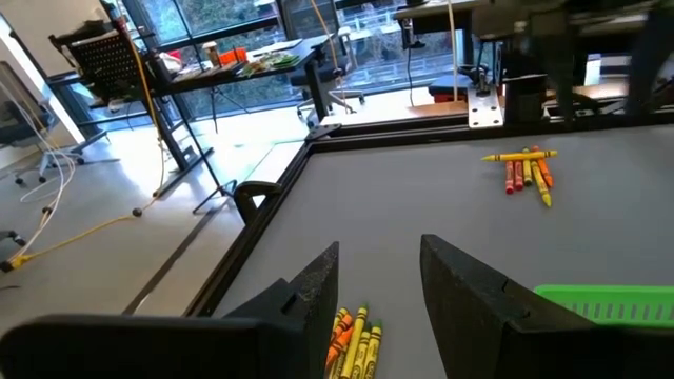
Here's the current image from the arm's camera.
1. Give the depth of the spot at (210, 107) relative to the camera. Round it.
~3.66 metres
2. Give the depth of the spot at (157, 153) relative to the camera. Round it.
~3.33 metres
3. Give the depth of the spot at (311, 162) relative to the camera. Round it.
~0.61 metres
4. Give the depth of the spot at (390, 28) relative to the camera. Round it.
~3.05 metres
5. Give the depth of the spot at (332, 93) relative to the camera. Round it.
~2.64 metres
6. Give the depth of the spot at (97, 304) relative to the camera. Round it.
~1.72 metres
